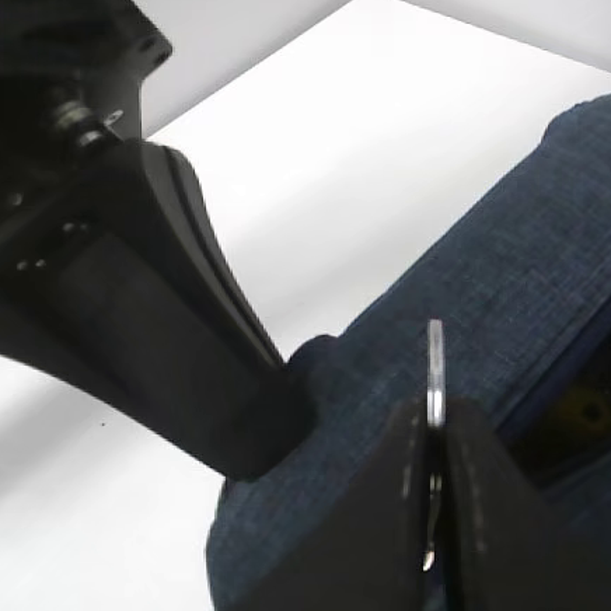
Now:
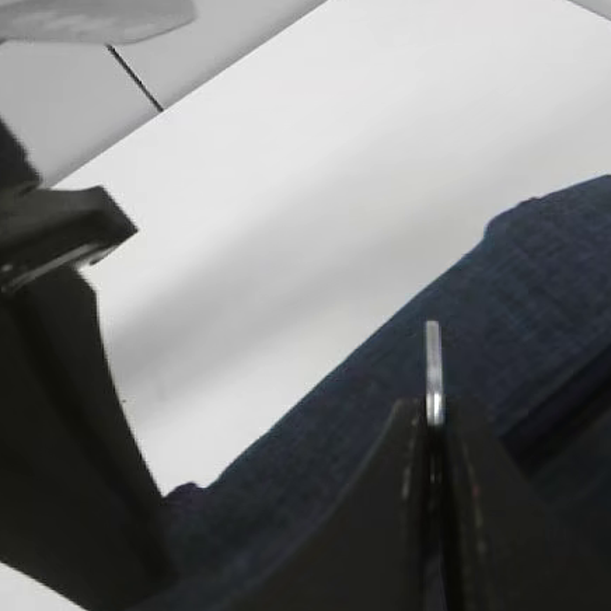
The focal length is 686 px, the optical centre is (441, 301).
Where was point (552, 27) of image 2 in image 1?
[495, 59]
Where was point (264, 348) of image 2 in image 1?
hidden
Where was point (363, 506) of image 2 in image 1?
on the gripper
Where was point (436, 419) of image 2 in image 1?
on the gripper
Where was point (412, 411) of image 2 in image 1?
on the gripper
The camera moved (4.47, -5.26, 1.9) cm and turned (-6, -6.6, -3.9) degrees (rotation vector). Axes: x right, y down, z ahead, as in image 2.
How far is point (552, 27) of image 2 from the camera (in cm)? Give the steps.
Match in image 1: (495, 59)
Lens distortion: small
With the camera's turn undone = (495, 59) rotated by (6, 6.6, 3.9) degrees = (600, -23)
Disparity in y = -23 − 27 = -50 px
Pixels from centre = -23 − 301 = -324 px
Depth = (focal length × move down − pixels from centre × move ahead) / disparity = (686 × (-5.26) − (-324) × 1.9) / (-50) = (-3608.36 − (-615.6)) / (-50) = -2992.76 / (-50) = 59.9 cm
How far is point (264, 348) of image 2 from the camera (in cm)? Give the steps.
Match in image 1: hidden, so can't triangulate
Estimated depth ≈ 48.0 cm
